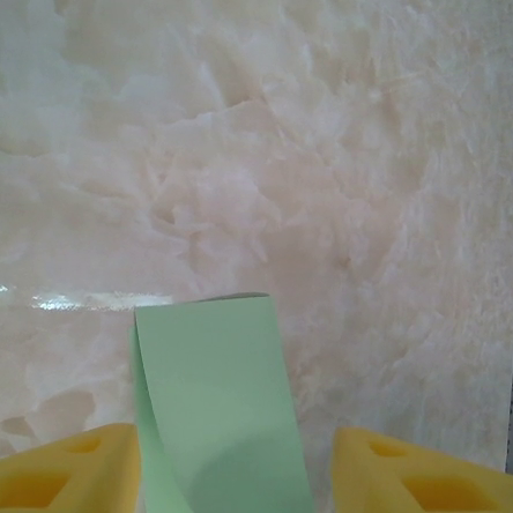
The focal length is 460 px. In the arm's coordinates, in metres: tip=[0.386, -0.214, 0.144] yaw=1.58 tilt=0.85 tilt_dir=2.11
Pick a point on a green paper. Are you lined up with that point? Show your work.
Green paper: pixel (195, 499)
Spot straight below the gripper: (18, 349)
Gap right in the image ≈ 0.070 m
Gap up in the image ≈ -0.079 m
Image right, in the arm's axes = (cos(yaw), sin(yaw)) = (cos(1.58), sin(1.58)) = (-0.009, 1.000)
Image up, in the arm's axes = (-sin(yaw), cos(yaw)) = (-1.000, -0.009)
Move = gap right * image right + gap up * image up = 0.070 * (-0.009, 1.000) + (-0.079) * (-1.000, -0.009) = (0.078, 0.071) m
Goal = tip + move = (0.386, -0.214) + (0.078, 0.071) = (0.464, -0.143) m
Length of the move = sqrt(0.078^2 + 0.071^2) = 0.105 m
Lined up (within 0.02 m)? 0.105 >= 0.02, so no
